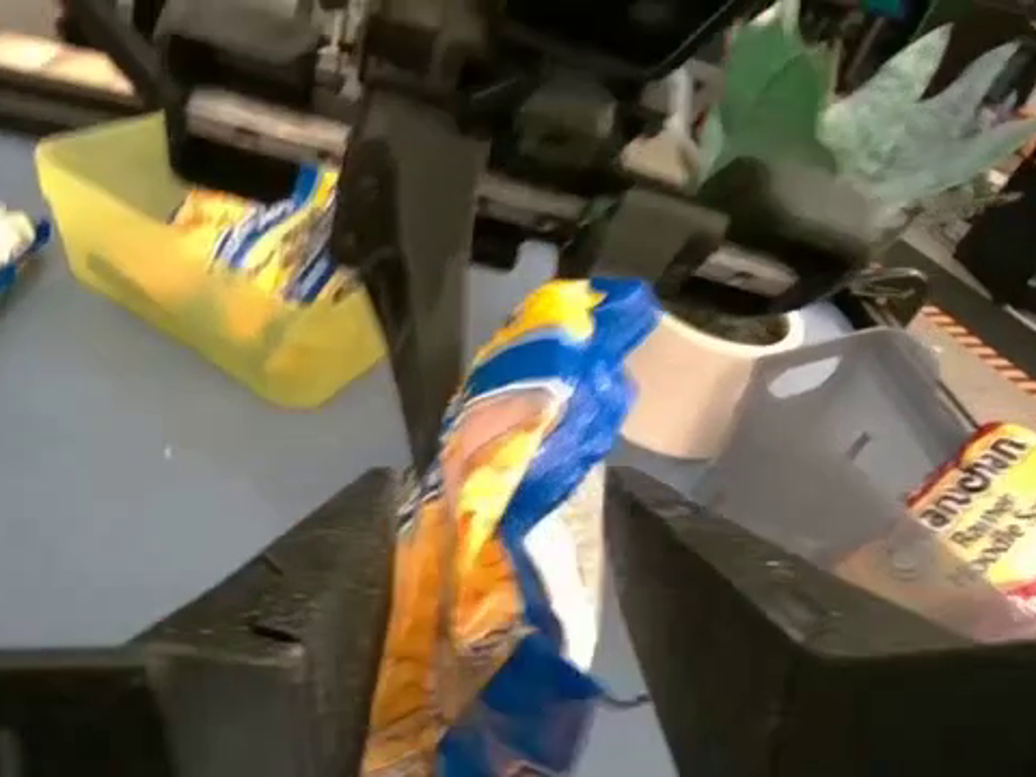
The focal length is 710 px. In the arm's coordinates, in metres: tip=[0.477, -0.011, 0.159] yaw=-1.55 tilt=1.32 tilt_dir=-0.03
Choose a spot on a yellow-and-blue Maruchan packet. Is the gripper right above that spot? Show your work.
Yellow-and-blue Maruchan packet: pixel (486, 693)
Spot straight below the gripper: (518, 516)
Offset right in the picture: about 0.000 m
Offset up in the picture: about -0.019 m
Picture right, in the arm's axes = (cos(yaw), sin(yaw)) = (cos(-1.55), sin(-1.55)) = (0.021, -1.000)
Picture up, in the arm's axes = (-sin(yaw), cos(yaw)) = (1.000, 0.021)
Move = offset right * picture right + offset up * picture up = 0.000 * (0.021, -1.000) + (-0.019) * (1.000, 0.021) = (-0.019, 0.000) m
New position = tip + move = (0.477, -0.011) + (-0.019, 0.000) = (0.458, -0.011) m
Distance to move = sqrt((-0.019)^2 + 0.000^2) = 0.019 m
Lined up (within 0.02 m)? 0.019 < 0.02, so yes
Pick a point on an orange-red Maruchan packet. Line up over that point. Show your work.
Orange-red Maruchan packet: pixel (1032, 519)
Spot straight below the gripper: (518, 516)
Offset right in the picture: about 0.257 m
Offset up in the picture: about 0.134 m
Picture right, in the arm's axes = (cos(yaw), sin(yaw)) = (cos(-1.55), sin(-1.55)) = (0.021, -1.000)
Picture up, in the arm's axes = (-sin(yaw), cos(yaw)) = (1.000, 0.021)
Move = offset right * picture right + offset up * picture up = 0.257 * (0.021, -1.000) + 0.134 * (1.000, 0.021) = (0.139, -0.254) m
New position = tip + move = (0.477, -0.011) + (0.139, -0.254) = (0.616, -0.265) m
Distance to move = sqrt(0.139^2 + (-0.254)^2) = 0.290 m
Lined up before the move (within 0.02 m)? 0.290 >= 0.02, so no
